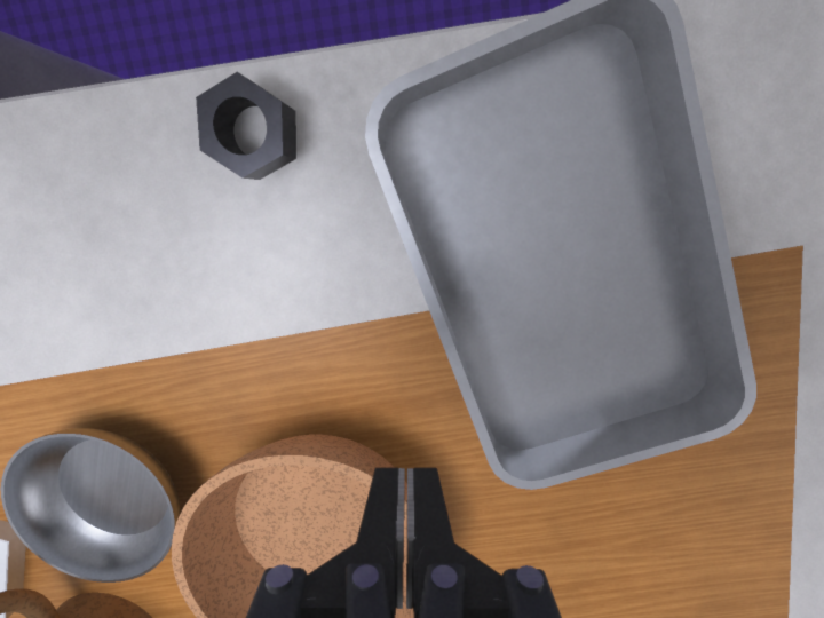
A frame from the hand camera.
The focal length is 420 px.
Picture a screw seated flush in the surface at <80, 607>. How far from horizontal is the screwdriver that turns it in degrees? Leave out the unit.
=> 4
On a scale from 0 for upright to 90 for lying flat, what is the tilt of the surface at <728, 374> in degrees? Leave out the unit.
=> 0
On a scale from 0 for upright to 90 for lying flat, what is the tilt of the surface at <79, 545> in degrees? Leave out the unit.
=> 41
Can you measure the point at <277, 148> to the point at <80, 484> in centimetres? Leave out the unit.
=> 20
